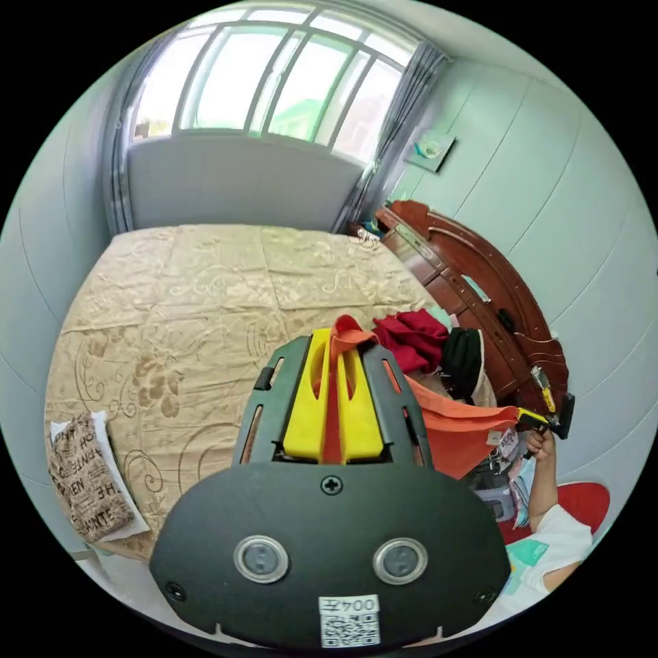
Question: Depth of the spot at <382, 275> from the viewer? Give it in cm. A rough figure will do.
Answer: 160 centimetres

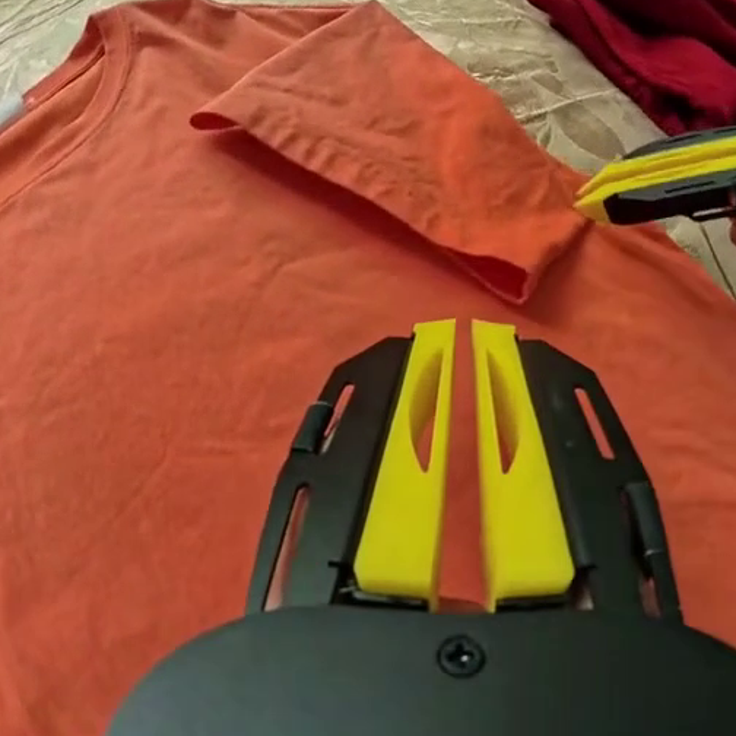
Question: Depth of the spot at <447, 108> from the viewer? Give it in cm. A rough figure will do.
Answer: 27 centimetres

